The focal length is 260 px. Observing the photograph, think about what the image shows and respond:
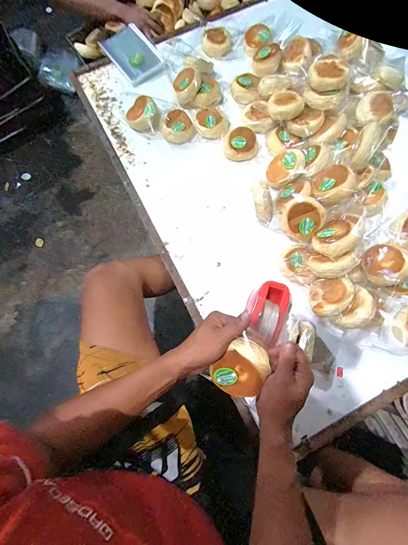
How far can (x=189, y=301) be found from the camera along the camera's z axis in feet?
1.982

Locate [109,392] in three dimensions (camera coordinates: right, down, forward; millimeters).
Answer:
(-136, 173, 369)

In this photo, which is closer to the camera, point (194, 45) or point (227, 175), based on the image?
point (227, 175)

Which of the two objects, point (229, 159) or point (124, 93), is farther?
point (124, 93)

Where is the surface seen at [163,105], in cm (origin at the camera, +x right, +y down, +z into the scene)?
(-11.4, -46.2, 71.0)

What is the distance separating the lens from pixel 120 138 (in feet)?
2.402

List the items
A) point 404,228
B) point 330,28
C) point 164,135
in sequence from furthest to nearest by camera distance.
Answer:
point 330,28 → point 164,135 → point 404,228

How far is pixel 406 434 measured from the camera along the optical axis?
594mm

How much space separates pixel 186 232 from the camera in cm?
65.9

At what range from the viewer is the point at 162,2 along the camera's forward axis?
95.1 cm

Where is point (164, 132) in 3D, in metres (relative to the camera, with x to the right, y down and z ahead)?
(-0.110, -0.388, 0.709)

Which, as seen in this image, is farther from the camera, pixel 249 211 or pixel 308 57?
pixel 308 57

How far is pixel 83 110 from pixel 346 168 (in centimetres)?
110.1

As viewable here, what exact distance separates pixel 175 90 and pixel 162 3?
0.543 meters

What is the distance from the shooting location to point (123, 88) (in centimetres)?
78.4

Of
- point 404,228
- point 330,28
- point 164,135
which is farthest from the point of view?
point 330,28

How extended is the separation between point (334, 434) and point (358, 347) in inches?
7.21

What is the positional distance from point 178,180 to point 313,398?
2.047 ft

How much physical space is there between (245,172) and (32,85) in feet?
3.098

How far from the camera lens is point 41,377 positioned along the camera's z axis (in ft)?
3.040

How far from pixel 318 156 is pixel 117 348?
0.630 metres

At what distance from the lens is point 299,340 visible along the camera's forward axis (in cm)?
50.2

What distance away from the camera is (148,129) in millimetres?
715
